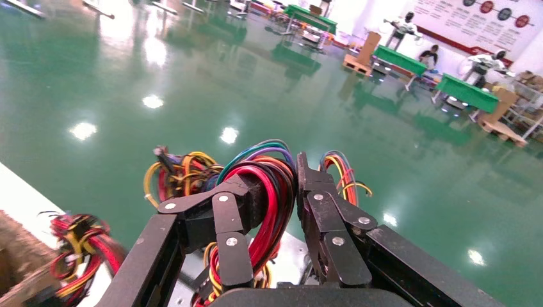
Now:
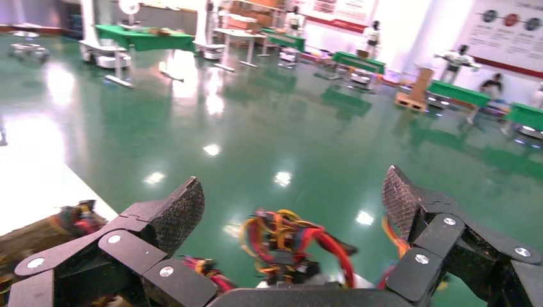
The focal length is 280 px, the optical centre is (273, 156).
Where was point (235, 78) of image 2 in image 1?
[178, 22]
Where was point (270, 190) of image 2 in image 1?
[214, 146]
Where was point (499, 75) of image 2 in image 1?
[436, 47]
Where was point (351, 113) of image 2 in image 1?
[300, 72]
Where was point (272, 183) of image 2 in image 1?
[217, 140]
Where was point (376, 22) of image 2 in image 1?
out of view
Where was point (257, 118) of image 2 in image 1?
[201, 69]
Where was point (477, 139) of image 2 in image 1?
[411, 106]
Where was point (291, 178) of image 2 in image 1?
[236, 135]
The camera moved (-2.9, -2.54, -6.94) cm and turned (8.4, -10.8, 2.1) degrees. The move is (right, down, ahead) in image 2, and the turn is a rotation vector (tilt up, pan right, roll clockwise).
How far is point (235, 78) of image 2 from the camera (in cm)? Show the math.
Match in image 1: (178, 22)
Lens distortion: small
With the camera's turn undone = (178, 22) rotated by (-8.4, 10.8, -2.1) degrees = (234, 76)
Shift in y = 76 - 78 = -2 px, too small to triangulate
Depth by eye ≈ 439.9 cm
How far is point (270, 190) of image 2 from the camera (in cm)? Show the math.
Match in image 1: (214, 146)
Lens distortion: small
With the camera's turn undone = (214, 146) rotated by (-8.4, 10.8, -2.1) degrees = (268, 188)
Shift in x = 268 - 270 = -2 px, too small to triangulate
Depth by eye ≈ 217.2 cm
